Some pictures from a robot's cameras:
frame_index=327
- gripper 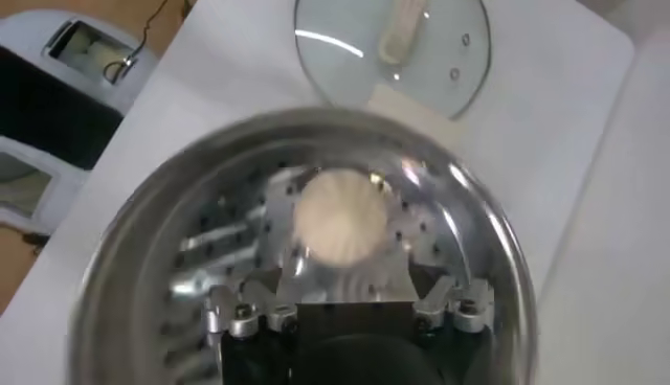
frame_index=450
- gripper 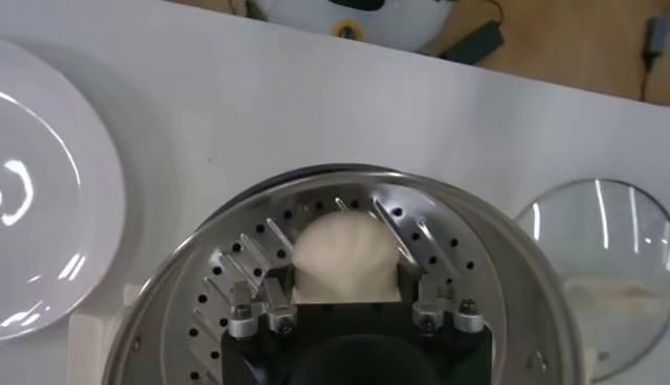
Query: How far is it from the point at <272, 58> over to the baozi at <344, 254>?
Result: 10.2 inches.
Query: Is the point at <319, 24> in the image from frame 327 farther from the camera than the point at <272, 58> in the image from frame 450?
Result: Yes.
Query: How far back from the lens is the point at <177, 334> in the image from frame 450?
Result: 10.4 inches.
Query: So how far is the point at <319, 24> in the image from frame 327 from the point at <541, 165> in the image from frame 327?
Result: 14.9 inches.
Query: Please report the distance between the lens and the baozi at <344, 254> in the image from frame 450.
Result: 9.2 inches.
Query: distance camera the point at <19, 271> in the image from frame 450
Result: 14.8 inches.
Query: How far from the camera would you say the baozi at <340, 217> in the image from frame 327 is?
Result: 10.4 inches.
